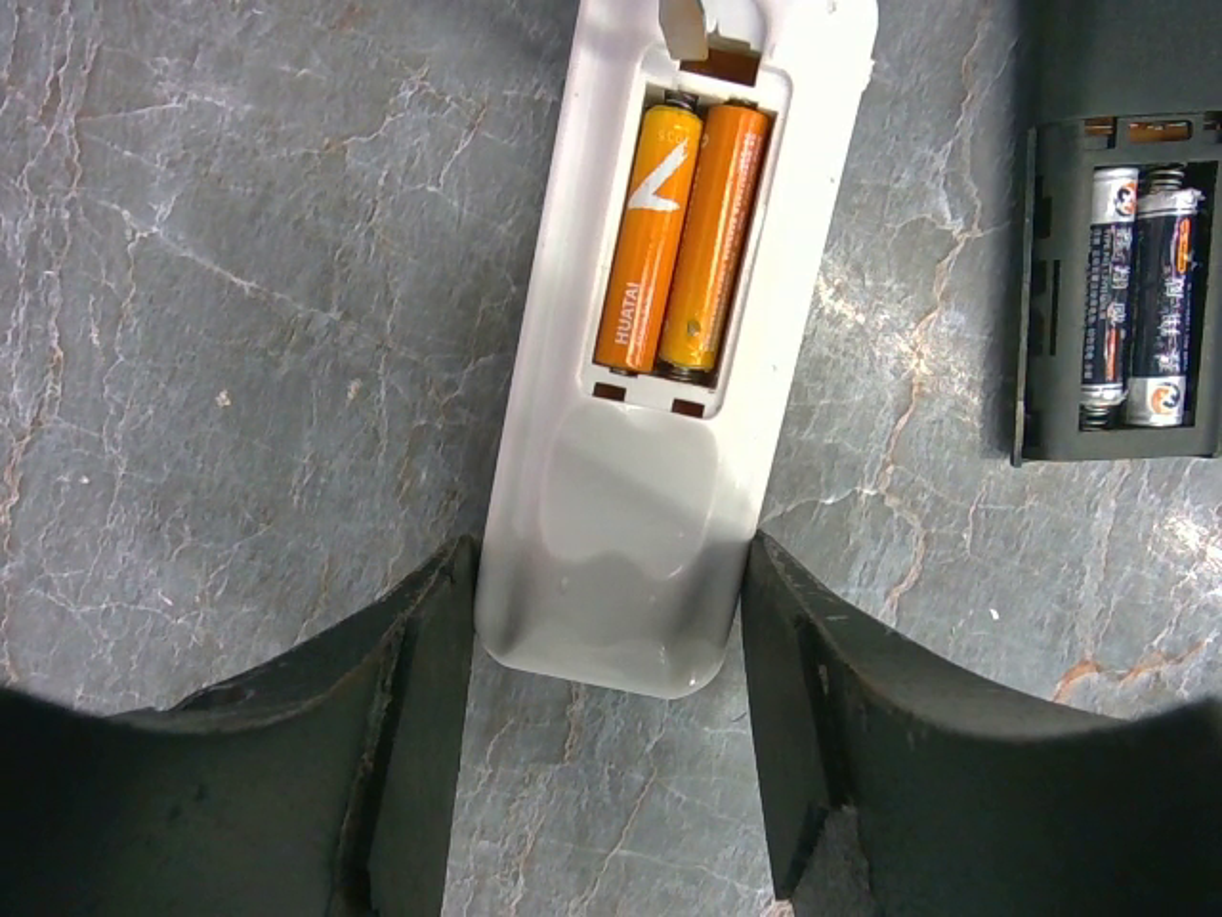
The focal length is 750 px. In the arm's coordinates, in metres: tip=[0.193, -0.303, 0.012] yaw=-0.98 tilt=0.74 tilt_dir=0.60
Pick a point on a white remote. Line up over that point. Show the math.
White remote: pixel (631, 497)
Where the gripper would land: (610, 558)
Error right in the image: about 0.004 m
Error up in the image: about 0.014 m
Image right, in the arm's axes = (cos(yaw), sin(yaw)) = (cos(-0.98), sin(-0.98)) = (0.557, -0.830)
Image up, in the arm's axes = (-sin(yaw), cos(yaw)) = (0.830, 0.557)
Move = error right * image right + error up * image up = 0.004 * (0.557, -0.830) + 0.014 * (0.830, 0.557) = (0.014, 0.004) m
New position = tip + move = (0.193, -0.303) + (0.014, 0.004) = (0.207, -0.299) m
Distance to move = sqrt(0.014^2 + 0.004^2) = 0.015 m
Already lined up (within 0.02 m)? 0.015 < 0.02, so yes
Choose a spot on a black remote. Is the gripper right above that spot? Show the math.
Black remote: pixel (1051, 285)
Where the gripper would land: (610, 558)
Error right in the image: about 0.079 m
Error up in the image: about 0.052 m
Image right, in the arm's axes = (cos(yaw), sin(yaw)) = (cos(-0.98), sin(-0.98)) = (0.557, -0.830)
Image up, in the arm's axes = (-sin(yaw), cos(yaw)) = (0.830, 0.557)
Move = error right * image right + error up * image up = 0.079 * (0.557, -0.830) + 0.052 * (0.830, 0.557) = (0.087, -0.037) m
New position = tip + move = (0.193, -0.303) + (0.087, -0.037) = (0.280, -0.340) m
Distance to move = sqrt(0.087^2 + (-0.037)^2) = 0.095 m
Lined up (within 0.02 m)? 0.095 >= 0.02, so no
